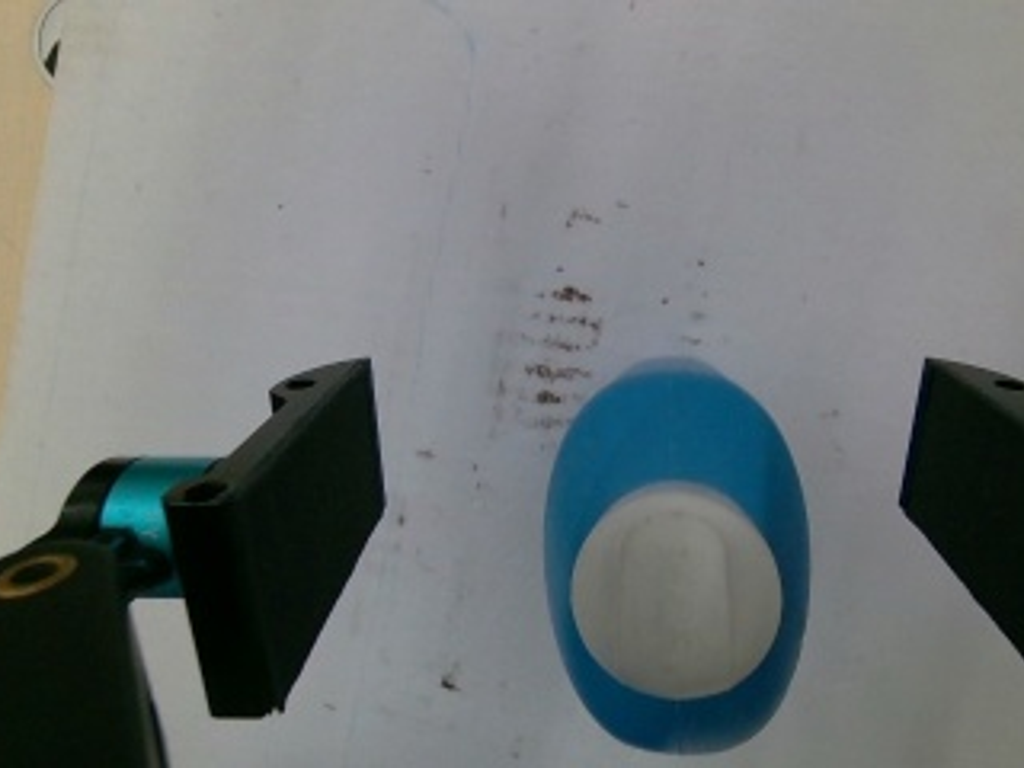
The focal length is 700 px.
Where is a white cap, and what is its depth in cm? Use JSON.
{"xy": [676, 590], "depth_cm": 10.1}
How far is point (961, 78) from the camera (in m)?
0.28
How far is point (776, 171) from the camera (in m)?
0.29
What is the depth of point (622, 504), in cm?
10.8
